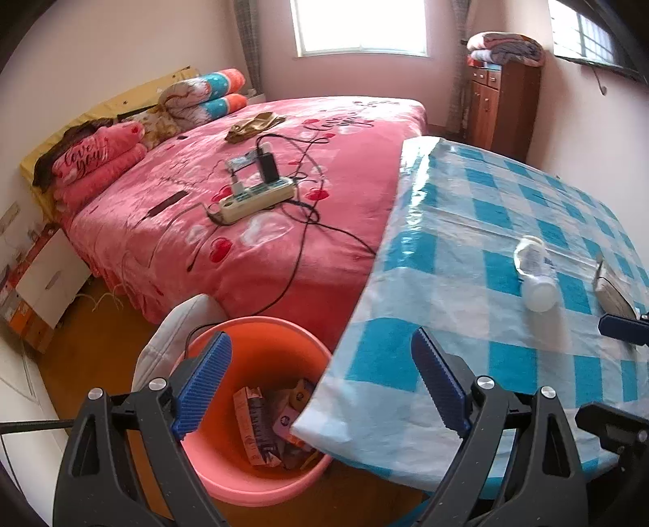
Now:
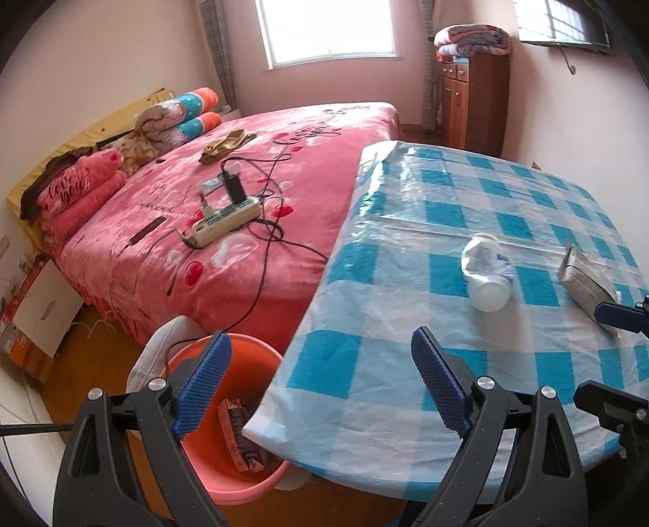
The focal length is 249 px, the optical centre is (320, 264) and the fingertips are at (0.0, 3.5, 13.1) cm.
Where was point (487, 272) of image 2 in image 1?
[538, 273]
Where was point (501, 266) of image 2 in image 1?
[547, 270]
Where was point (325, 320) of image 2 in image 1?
[390, 307]
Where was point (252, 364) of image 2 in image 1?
[284, 351]
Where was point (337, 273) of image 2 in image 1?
[396, 259]
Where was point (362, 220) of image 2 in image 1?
[417, 209]
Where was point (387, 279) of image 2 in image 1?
[447, 271]
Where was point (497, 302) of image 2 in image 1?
[547, 303]
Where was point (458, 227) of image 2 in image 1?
[506, 228]
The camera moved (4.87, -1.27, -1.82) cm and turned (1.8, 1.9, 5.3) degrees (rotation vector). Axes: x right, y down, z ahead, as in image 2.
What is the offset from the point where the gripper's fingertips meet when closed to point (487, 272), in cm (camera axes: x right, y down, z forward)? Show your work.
In image 1: (538, 273)
Lens distortion: too large to triangulate
Depth by eye ≈ 19.9 cm
Right of the camera ≈ 15.9 cm
Down from the camera ≈ 0.8 cm
Offset = (right, down, depth) - fingertips = (15.9, 0.8, 19.9) - (0.0, 3.5, 13.1) = (15.9, -2.7, 6.8) cm
Would the fingertips close on that exact spot? no
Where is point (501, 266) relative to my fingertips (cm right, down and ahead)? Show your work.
In image 1: (547, 270)
Lens distortion: too large to triangulate
Depth by eye ≈ 20.6 cm
Right of the camera ≈ 18.6 cm
Down from the camera ≈ 0.2 cm
Offset = (right, down, depth) - fingertips = (18.6, 0.2, 20.6) - (0.0, 3.5, 13.1) = (18.6, -3.3, 7.5) cm
Would the fingertips close on that exact spot? no
